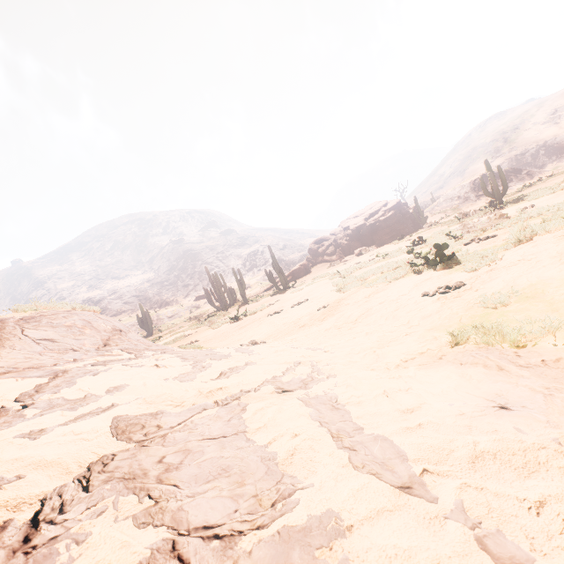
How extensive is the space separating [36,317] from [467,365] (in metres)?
5.22

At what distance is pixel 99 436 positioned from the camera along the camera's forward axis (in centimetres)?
129

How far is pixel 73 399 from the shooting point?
174 centimetres

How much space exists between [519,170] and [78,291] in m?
90.5

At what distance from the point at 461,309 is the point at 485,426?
2908 mm

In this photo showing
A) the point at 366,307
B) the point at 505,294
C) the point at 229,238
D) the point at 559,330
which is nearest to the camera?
the point at 559,330

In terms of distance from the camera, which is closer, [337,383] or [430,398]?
[430,398]

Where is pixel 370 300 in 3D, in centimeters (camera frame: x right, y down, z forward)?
(213, 43, 678)

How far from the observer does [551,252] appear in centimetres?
475

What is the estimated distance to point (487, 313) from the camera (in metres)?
3.39

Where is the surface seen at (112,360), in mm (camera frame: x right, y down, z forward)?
(-1834, 853, 3049)

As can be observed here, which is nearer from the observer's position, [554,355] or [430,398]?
[430,398]

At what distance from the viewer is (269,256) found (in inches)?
2589

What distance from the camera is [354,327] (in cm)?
505

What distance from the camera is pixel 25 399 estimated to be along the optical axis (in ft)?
5.67

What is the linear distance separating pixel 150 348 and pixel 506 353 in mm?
4462

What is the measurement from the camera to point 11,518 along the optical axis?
2.75 ft

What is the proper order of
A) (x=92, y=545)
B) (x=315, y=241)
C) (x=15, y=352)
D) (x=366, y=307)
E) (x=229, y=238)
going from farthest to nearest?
(x=229, y=238) > (x=315, y=241) > (x=366, y=307) > (x=15, y=352) > (x=92, y=545)

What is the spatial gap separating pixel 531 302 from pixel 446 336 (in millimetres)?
1052

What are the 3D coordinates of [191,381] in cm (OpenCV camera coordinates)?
(-71, 78, 222)

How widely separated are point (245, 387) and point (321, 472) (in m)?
1.10

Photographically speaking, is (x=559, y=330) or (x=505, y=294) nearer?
(x=559, y=330)

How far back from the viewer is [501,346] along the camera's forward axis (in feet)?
7.84
